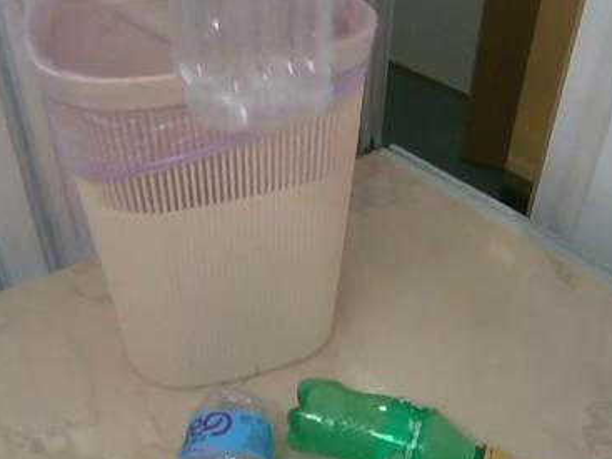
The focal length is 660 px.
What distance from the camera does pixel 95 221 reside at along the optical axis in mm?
469

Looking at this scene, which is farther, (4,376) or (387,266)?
(387,266)

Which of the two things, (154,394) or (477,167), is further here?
(477,167)

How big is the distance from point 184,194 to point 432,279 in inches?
14.01

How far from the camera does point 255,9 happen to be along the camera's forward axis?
0.425 meters

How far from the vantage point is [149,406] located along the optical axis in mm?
562

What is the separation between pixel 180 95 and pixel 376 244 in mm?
417

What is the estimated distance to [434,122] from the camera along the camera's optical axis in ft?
9.166

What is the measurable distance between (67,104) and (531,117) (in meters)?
0.616

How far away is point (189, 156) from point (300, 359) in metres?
0.262

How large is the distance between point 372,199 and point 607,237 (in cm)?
27.8

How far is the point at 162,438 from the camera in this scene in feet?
1.751

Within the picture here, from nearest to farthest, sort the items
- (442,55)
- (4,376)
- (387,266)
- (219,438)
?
(219,438) → (4,376) → (387,266) → (442,55)

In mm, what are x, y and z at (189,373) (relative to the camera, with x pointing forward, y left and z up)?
(564, 102, -126)

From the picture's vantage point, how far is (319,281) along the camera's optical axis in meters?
0.561

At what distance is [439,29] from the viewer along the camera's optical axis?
2.903 metres

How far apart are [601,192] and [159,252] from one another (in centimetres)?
56.3

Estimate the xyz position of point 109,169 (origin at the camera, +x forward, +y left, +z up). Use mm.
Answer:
(425, 130, 40)

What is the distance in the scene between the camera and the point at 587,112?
2.584 ft

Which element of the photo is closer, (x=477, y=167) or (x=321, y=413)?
(x=321, y=413)

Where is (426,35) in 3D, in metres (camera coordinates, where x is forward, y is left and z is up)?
(2.982, -0.516, 0.842)

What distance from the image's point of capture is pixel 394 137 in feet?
8.876

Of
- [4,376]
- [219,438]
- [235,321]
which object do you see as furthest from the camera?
[4,376]
